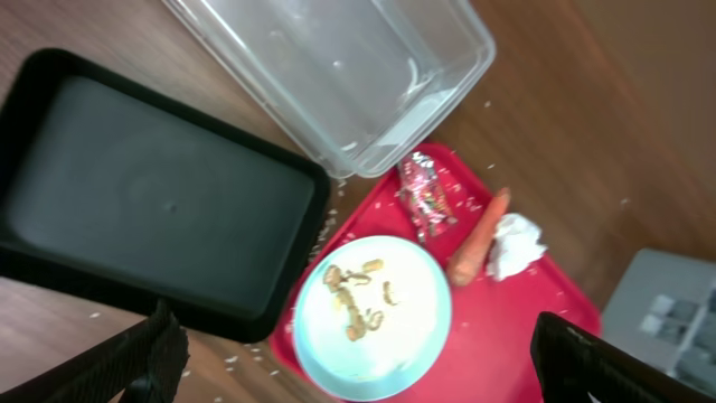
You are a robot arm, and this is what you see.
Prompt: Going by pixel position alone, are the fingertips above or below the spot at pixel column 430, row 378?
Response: Above

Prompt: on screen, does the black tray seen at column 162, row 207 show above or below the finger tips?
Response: Above

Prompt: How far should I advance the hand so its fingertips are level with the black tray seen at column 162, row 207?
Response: 23.9 centimeters

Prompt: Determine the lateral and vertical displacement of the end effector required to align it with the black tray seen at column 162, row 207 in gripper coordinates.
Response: Left by 18.8 centimeters, down by 8.6 centimeters

